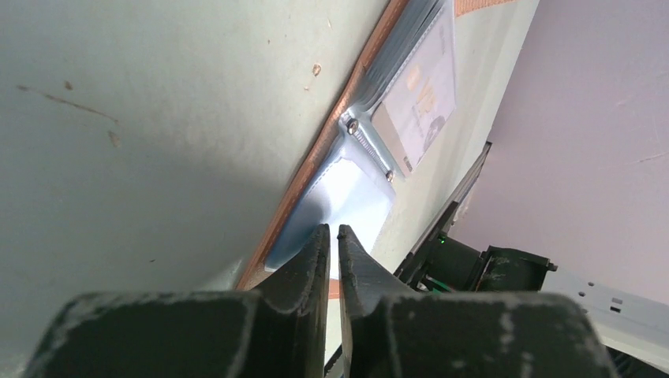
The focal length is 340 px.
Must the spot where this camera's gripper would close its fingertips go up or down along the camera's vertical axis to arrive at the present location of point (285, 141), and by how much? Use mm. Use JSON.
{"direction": "up", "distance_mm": 34}

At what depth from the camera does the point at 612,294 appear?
0.35 meters

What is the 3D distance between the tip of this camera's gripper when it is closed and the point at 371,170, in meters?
0.04

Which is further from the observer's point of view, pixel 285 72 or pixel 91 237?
pixel 285 72

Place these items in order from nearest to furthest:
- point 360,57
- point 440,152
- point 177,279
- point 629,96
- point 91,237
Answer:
point 91,237, point 177,279, point 360,57, point 440,152, point 629,96

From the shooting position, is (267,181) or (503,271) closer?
(267,181)

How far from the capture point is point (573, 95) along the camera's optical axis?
0.56m

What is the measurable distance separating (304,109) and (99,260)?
72 millimetres

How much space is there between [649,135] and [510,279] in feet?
1.19

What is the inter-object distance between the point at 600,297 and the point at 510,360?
0.43 m

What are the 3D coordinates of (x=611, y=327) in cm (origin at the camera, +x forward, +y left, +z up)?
(33.1, -27.1, -13.6)

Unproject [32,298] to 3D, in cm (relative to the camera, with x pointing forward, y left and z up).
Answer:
(6.5, 5.9, -2.1)

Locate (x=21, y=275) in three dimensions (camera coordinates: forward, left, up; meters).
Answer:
(0.062, 0.058, -0.016)

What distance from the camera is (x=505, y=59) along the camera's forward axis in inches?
16.82

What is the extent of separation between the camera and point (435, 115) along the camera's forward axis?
0.611ft

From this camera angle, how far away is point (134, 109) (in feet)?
0.22

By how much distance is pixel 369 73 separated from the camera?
0.13m

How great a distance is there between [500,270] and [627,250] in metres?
0.39

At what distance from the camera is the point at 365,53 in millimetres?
130

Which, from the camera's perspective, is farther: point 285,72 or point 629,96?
point 629,96

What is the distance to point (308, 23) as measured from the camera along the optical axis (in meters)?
0.10

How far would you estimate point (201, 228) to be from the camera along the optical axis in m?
0.10

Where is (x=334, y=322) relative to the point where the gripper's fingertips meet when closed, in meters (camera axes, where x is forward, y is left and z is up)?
(0.096, -0.001, -0.078)

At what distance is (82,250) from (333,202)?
0.10 metres

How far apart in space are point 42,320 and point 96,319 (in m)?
0.05

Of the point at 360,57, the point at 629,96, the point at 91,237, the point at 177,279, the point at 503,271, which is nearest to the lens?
the point at 91,237

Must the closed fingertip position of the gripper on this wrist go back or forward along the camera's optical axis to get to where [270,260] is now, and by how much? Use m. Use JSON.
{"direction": "back", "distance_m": 0.019}
